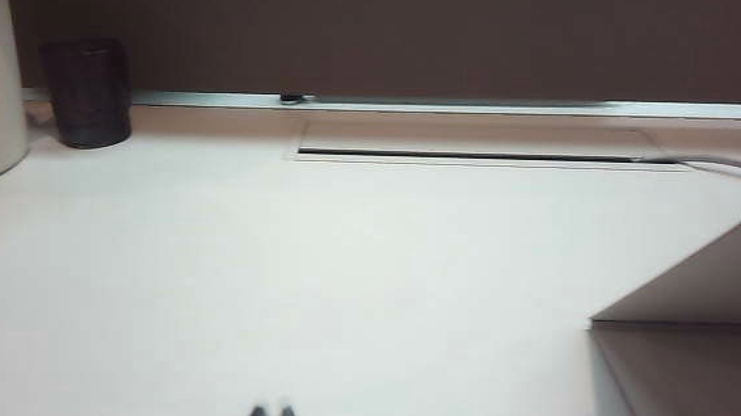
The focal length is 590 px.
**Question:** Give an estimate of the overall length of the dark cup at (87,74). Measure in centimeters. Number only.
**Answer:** 10.6

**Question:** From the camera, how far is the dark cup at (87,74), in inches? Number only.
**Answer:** 22.9

